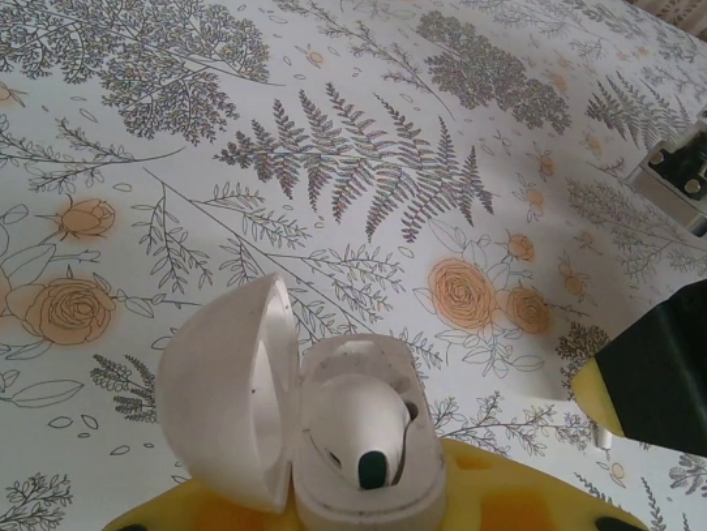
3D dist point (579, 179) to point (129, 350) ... 29.8cm
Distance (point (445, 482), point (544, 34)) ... 43.9cm
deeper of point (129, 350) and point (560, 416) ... Point (560, 416)
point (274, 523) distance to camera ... 6.1cm
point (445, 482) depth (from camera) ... 6.2cm
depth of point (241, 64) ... 27.4cm
